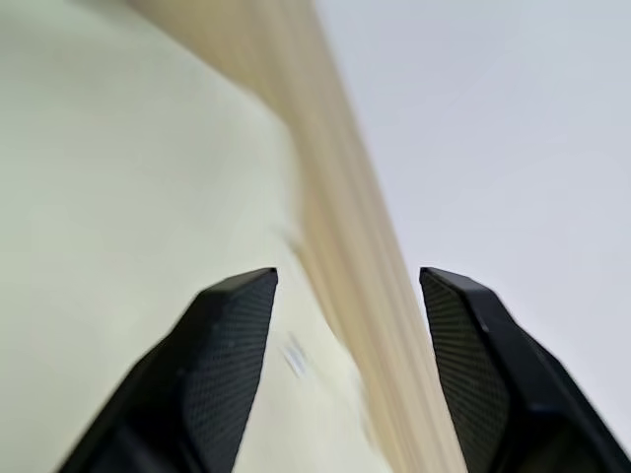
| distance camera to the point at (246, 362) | 3.0 inches |
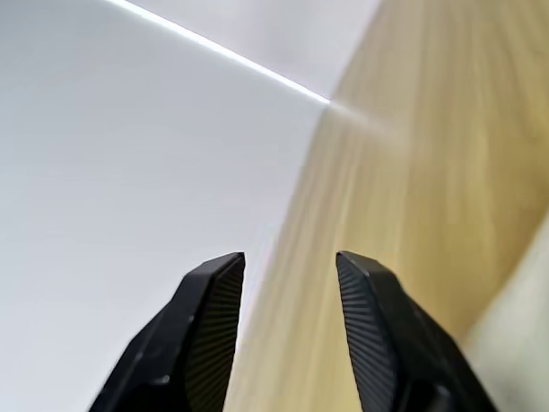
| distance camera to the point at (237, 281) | 3.4 inches |
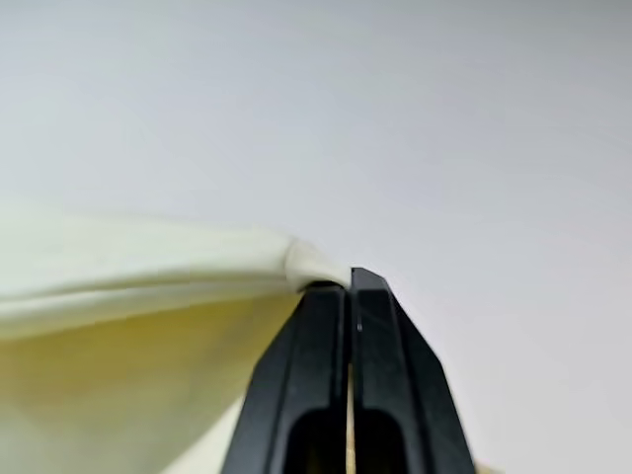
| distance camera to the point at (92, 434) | 4.9 inches |
